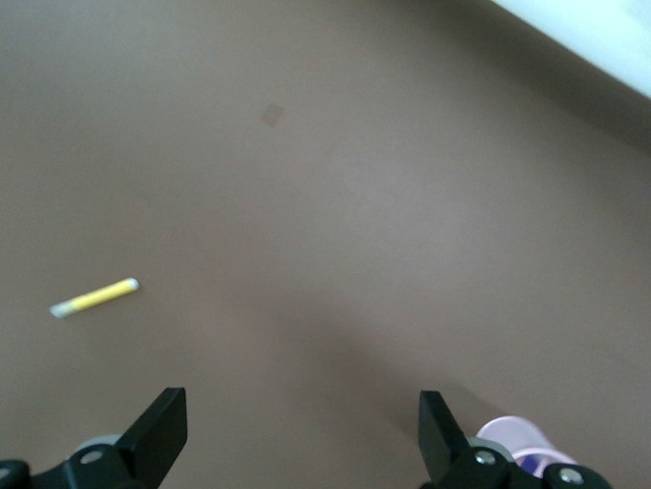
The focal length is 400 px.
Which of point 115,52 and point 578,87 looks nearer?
point 578,87

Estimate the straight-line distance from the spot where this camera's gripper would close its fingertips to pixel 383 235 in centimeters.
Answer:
35.0

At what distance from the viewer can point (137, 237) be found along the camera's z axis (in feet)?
1.812

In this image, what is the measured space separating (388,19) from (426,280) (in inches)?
13.33

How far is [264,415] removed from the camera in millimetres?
510

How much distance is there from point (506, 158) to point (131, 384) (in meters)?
0.576

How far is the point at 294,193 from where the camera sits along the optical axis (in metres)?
0.517

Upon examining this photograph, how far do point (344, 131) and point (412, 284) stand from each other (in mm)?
214

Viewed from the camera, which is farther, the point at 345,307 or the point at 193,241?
the point at 193,241

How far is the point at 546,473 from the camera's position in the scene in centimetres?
9.8

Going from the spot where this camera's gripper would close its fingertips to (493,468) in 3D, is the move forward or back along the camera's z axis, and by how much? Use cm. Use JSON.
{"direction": "back", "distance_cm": 6.5}

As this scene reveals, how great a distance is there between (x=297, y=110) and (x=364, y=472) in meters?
0.470

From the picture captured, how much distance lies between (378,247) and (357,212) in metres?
0.052

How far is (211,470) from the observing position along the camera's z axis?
0.519 metres

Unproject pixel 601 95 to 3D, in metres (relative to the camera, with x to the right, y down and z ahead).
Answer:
(0.321, -0.181, 0.460)

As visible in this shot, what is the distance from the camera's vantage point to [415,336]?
48.3 centimetres

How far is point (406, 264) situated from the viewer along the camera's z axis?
19.26 inches

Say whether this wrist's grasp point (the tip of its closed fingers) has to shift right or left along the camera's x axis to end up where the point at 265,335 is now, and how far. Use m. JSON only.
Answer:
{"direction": "left", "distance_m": 0.071}

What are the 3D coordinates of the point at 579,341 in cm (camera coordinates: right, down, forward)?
(29.0, 10.7, 45.2)

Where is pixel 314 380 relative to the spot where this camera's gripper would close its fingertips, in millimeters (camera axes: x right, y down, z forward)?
(-7, 105, 337)

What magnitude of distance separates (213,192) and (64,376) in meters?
0.344

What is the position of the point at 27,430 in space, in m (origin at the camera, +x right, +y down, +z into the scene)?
(-0.437, 0.263, 0.569)

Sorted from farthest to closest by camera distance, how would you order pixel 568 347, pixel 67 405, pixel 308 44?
pixel 67 405 > pixel 308 44 > pixel 568 347

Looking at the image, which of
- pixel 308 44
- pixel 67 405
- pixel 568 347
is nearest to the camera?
pixel 568 347

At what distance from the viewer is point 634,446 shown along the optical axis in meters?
0.438

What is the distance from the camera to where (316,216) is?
0.511 m

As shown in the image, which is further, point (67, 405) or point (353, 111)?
point (67, 405)
